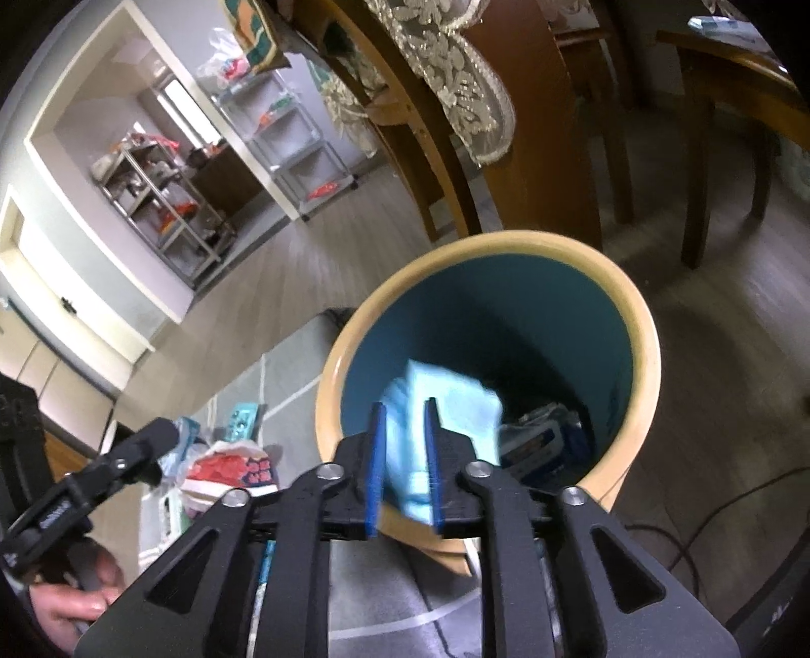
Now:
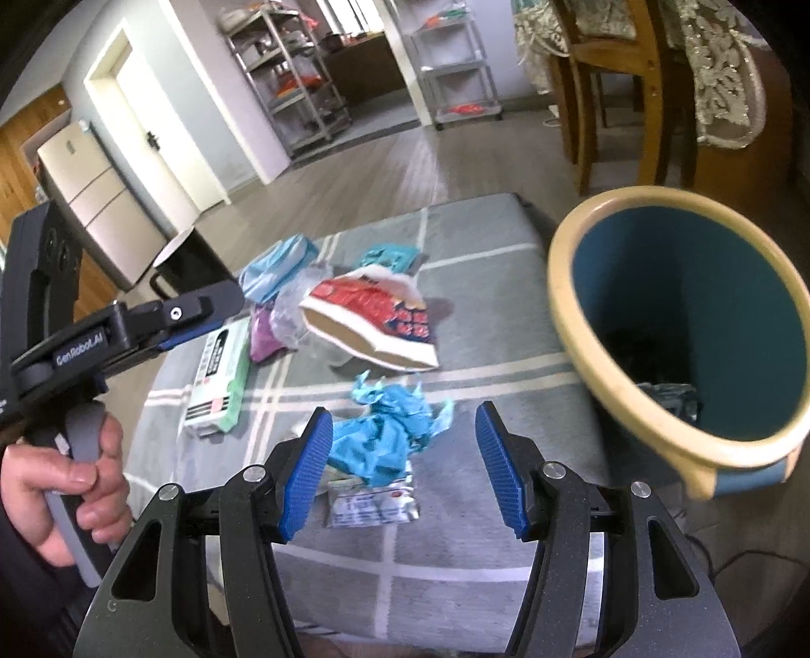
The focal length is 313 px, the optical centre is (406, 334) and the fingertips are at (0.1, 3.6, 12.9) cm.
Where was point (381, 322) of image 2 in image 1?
[236, 480]
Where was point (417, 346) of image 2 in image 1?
[264, 488]
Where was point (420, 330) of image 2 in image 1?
[265, 475]
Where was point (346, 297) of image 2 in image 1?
[209, 470]
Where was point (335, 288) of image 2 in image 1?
[202, 466]
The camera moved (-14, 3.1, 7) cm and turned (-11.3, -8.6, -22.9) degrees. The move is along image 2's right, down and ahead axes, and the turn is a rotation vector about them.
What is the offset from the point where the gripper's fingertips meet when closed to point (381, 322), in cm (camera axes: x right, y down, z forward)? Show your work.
In image 1: (236, 480)
Lens distortion: too large to triangulate
Depth ≈ 21.9 cm
Right of the camera = (x - centre x) * depth / focal length = (381 - 406) * 21.9 / 313 = -1.7 cm
Down from the camera = (y - centre y) * depth / focal length = (322 - 334) * 21.9 / 313 = -0.8 cm
From the fingertips = (right, down, depth) - fingertips = (-1.7, -0.8, 21.9) - (0.1, 3.6, 12.9) = (-1.8, -4.4, 9.0) cm
Would closing now pinch that exact spot? no
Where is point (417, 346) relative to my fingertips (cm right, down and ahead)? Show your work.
In image 1: (264, 488)
Lens distortion: too large to triangulate
Depth ≈ 21.9 cm
Right of the camera = (x - centre x) * depth / focal length = (417 - 406) * 21.9 / 313 = 0.8 cm
Down from the camera = (y - centre y) * depth / focal length = (346 - 334) * 21.9 / 313 = 0.8 cm
From the fingertips = (right, down, depth) - fingertips = (0.8, 0.8, 21.9) - (0.1, 3.6, 12.9) = (0.7, -2.8, 9.0) cm
Would closing now pinch that exact spot? no
